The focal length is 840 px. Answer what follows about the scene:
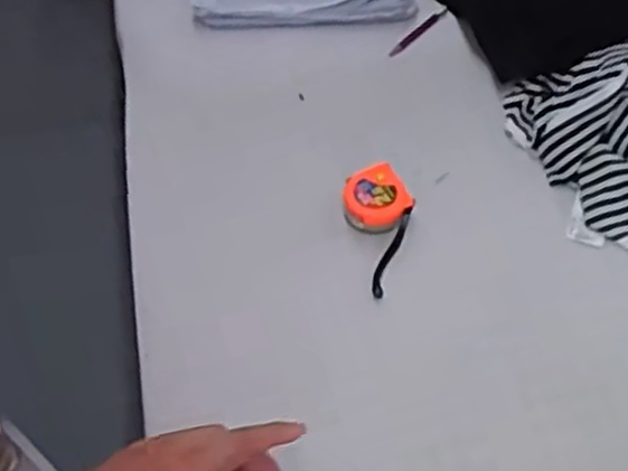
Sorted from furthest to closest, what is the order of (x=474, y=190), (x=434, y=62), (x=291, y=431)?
(x=434, y=62) → (x=474, y=190) → (x=291, y=431)

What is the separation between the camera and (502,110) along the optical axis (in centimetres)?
78.3

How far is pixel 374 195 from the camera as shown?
70.6 centimetres

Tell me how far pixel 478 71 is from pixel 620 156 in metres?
0.181

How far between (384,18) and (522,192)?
9.39 inches

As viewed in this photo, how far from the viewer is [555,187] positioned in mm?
731

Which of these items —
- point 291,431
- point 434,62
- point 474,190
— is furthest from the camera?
point 434,62

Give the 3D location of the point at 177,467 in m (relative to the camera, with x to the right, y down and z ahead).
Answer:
(-0.083, 0.142, 0.525)

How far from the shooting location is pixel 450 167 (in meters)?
0.758

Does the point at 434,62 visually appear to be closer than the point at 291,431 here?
No

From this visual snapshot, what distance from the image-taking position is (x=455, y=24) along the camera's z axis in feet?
2.747

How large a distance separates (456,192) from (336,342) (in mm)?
225

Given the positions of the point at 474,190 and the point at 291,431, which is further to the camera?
the point at 474,190

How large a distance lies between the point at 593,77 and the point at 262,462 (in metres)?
0.429

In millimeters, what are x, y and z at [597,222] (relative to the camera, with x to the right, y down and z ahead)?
(245, -12, 709)

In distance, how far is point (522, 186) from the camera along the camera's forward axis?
2.437ft

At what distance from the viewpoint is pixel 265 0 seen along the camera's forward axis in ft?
2.897

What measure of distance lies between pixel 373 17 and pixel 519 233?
0.906 ft

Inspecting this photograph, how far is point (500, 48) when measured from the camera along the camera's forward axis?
33.30 inches

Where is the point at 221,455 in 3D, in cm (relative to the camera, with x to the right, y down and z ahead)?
(-5.6, 13.6, 52.4)

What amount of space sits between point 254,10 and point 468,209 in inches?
12.08

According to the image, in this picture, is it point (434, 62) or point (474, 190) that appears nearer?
point (474, 190)

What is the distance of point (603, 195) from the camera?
71.3 cm
